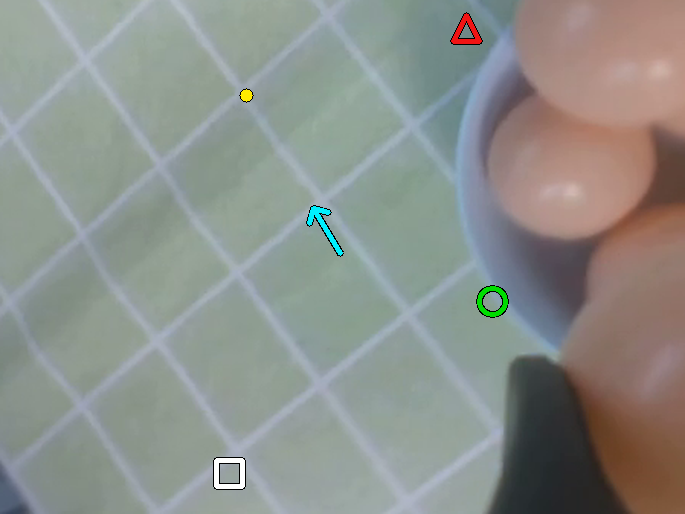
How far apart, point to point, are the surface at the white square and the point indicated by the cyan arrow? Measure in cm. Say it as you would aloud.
Ten centimetres
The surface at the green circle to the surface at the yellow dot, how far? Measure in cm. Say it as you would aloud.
Eleven centimetres
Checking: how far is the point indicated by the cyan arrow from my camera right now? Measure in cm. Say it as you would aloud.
Thirty-two centimetres
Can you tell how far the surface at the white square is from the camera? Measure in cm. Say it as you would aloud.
Thirty-three centimetres
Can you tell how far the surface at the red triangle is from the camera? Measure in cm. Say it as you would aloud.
Thirty centimetres
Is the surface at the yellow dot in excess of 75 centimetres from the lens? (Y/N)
N
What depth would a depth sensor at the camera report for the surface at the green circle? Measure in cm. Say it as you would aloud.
Thirty centimetres
